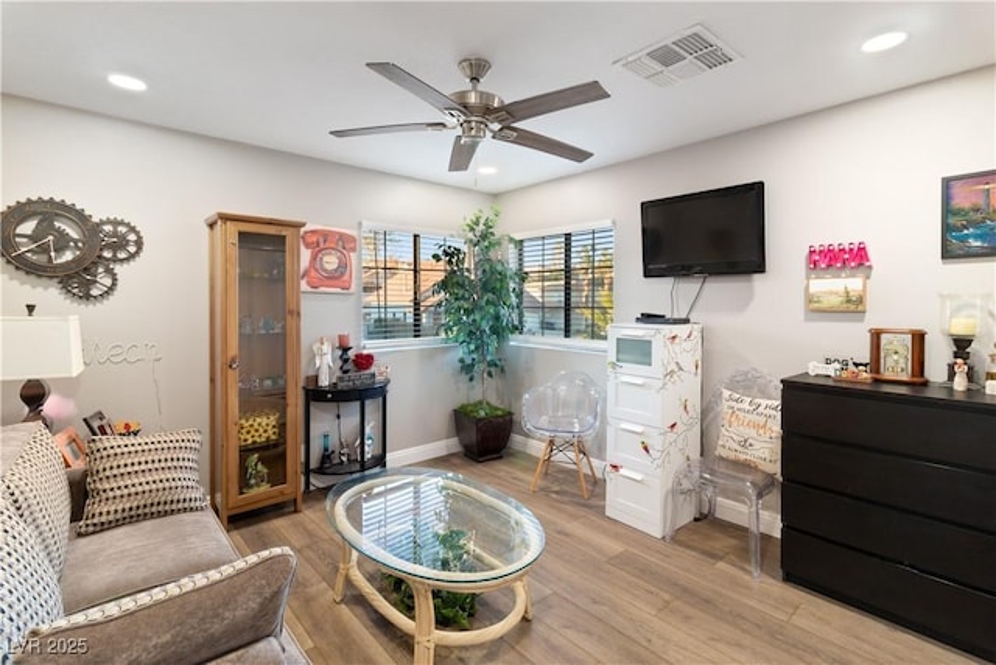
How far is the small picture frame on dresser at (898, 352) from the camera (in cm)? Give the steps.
Endpoints: (869, 356), (925, 356)
True size: about 28.8 cm
Apparent size = 925 - 869 = 56 px
Focal length: about 470 px
Distance from the camera = focal length * true size / apparent size = 470 * 28.8 / 56 = 241.7 cm
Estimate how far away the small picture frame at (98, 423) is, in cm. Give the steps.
Endpoints: (97, 410), (110, 435)
True size: about 16.2 cm
Apparent size = sqrt((110 - 97)^2 + (435 - 410)^2) = 28 px
Distance from the camera = focal length * true size / apparent size = 470 * 16.2 / 28 = 271.9 cm
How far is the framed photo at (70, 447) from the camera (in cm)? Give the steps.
Endpoints: (64, 428), (80, 467)
True size: about 22.6 cm
Apparent size = sqrt((80 - 64)^2 + (467 - 428)^2) = 42 px
Distance from the camera = focal length * true size / apparent size = 470 * 22.6 / 42 = 252.9 cm
